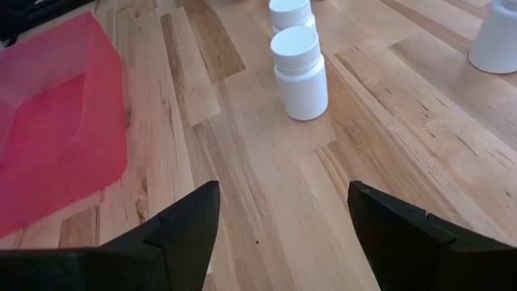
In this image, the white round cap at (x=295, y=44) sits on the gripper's right.
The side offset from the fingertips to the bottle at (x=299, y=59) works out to 1.5 centimetres to the right.
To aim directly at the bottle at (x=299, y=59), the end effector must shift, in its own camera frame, up.
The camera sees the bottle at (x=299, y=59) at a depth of 17.8 centimetres.
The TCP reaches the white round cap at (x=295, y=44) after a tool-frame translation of 1.2 centimetres to the right, 5.8 centimetres up and 10.0 centimetres forward.
